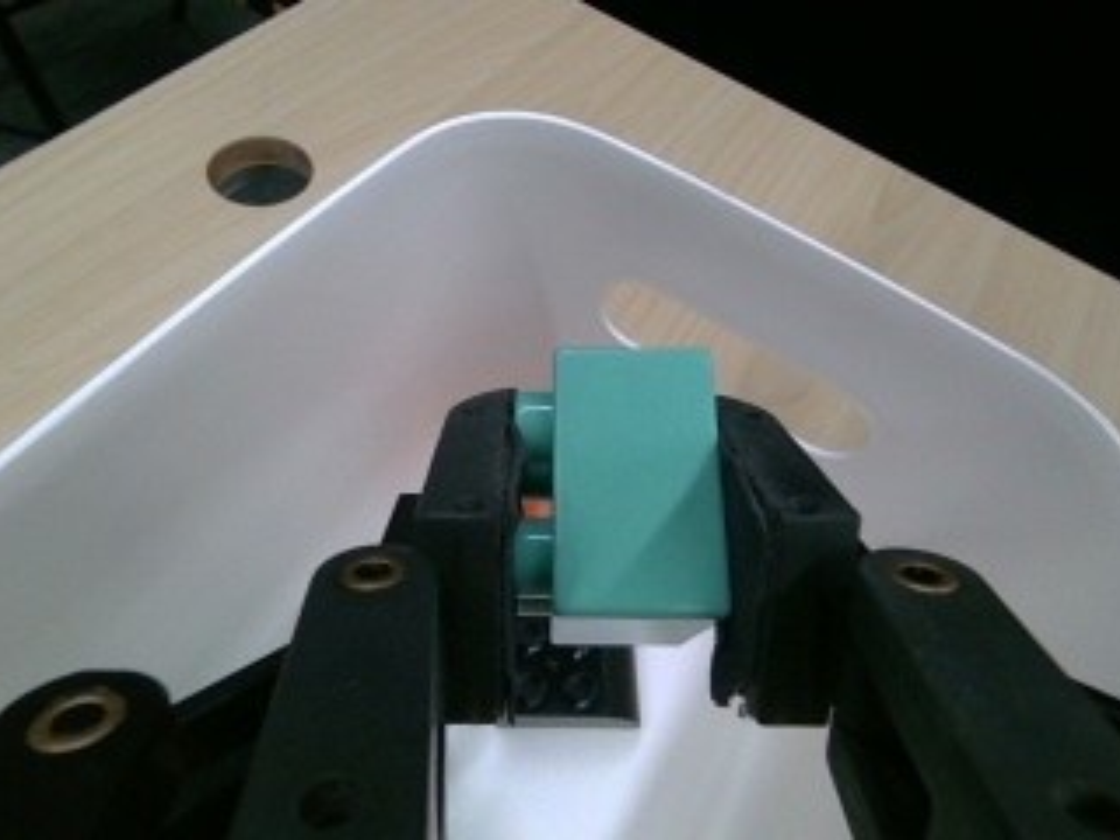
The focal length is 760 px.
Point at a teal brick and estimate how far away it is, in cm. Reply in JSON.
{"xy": [635, 491], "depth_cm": 9.4}
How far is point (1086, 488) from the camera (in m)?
0.163
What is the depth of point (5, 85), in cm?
125.9
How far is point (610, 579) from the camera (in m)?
0.090
